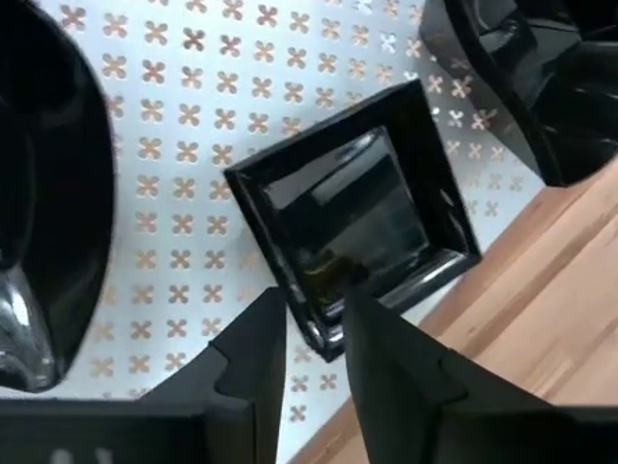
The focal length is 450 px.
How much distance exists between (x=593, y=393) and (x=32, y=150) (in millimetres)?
525

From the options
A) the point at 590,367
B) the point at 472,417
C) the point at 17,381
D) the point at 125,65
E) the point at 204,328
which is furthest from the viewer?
the point at 590,367

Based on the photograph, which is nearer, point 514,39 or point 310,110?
point 310,110

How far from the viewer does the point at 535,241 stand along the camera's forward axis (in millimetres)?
396

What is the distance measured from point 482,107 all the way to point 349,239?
77 millimetres

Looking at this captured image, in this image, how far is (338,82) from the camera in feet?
0.514

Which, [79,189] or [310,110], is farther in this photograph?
[310,110]

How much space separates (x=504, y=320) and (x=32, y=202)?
0.378 metres

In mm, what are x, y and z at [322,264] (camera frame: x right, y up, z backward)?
(4, -10, -135)

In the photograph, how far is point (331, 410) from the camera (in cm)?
16.7

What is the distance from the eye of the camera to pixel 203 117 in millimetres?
139

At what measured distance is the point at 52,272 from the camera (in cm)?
11.1

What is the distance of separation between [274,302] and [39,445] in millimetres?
65

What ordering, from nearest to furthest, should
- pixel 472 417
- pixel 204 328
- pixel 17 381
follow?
pixel 472 417
pixel 17 381
pixel 204 328

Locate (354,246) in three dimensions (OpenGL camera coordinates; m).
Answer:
(0.014, -0.004, -0.139)

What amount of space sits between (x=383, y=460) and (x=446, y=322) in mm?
306

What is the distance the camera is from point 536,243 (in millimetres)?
397

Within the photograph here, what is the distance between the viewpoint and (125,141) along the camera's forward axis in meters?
0.131

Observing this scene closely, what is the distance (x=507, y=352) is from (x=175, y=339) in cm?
34.1

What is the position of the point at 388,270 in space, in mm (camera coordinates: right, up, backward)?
(25, -12, -144)

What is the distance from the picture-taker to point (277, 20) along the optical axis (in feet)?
0.474

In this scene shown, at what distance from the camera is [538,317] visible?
410 millimetres

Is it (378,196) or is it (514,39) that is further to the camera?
(514,39)
